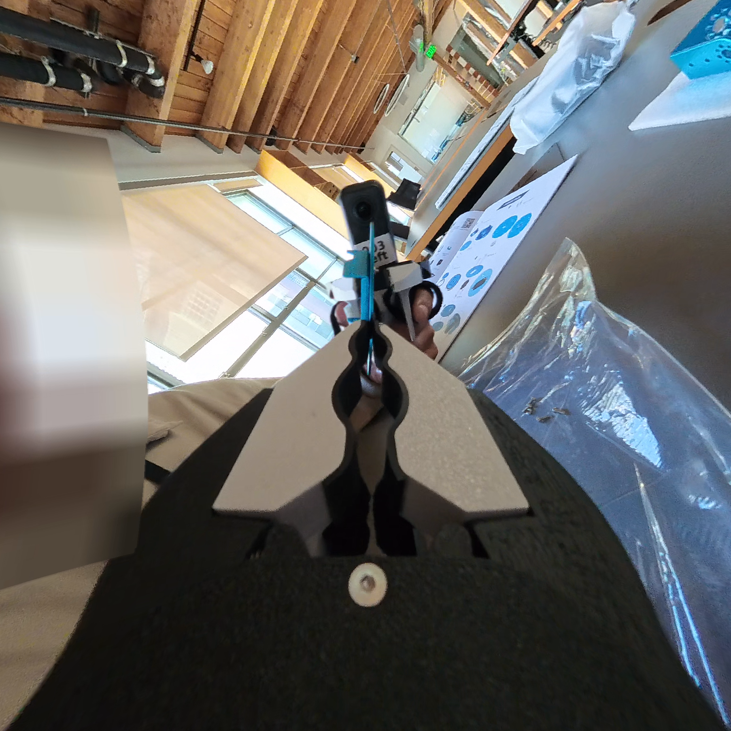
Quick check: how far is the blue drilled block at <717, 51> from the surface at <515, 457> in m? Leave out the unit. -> 0.322
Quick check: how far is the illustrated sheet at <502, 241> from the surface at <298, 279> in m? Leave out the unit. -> 3.843
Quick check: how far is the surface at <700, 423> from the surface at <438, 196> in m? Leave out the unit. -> 1.539
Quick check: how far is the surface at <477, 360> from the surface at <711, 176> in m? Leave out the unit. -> 0.177
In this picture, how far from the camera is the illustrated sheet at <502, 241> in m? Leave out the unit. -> 0.404
